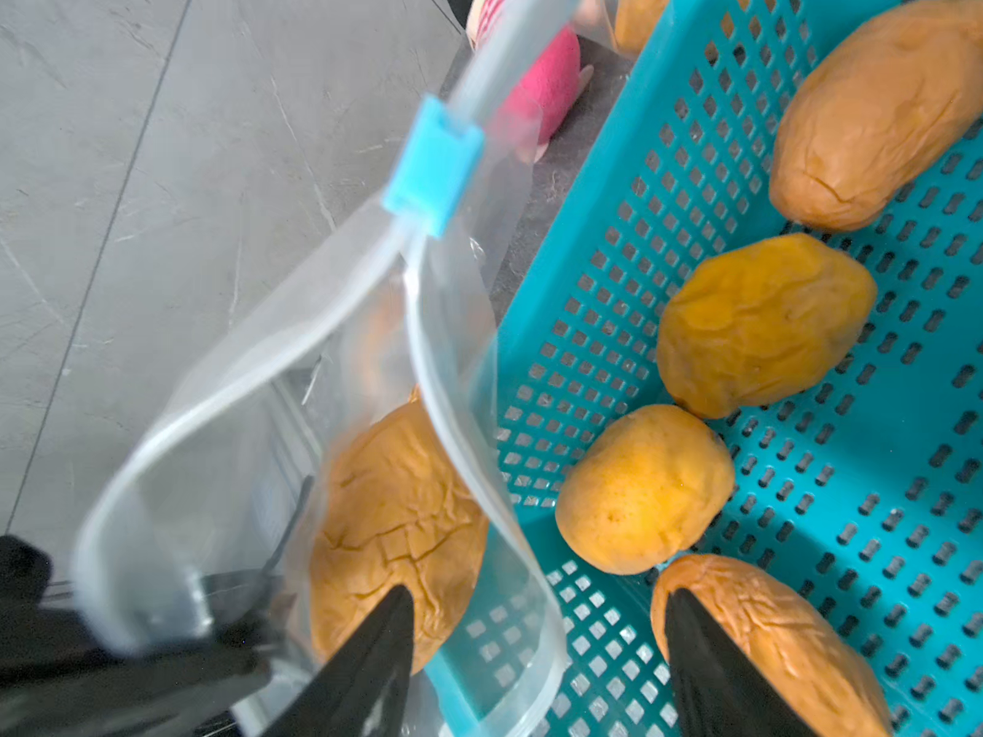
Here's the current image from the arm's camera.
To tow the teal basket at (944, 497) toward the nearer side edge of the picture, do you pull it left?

no

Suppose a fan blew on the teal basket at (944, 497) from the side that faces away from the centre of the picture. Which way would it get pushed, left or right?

left

